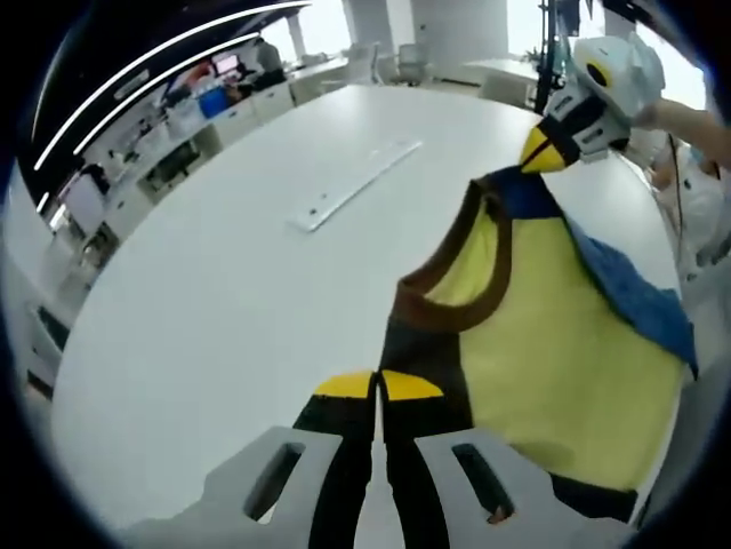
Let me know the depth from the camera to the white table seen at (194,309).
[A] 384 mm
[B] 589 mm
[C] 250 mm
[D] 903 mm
C
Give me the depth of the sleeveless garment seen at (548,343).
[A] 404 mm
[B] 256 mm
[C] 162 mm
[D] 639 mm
C
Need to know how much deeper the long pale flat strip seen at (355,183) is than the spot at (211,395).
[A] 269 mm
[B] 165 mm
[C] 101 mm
B
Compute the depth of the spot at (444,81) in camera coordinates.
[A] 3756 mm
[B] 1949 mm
A
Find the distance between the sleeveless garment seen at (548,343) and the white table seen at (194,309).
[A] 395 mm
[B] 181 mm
A
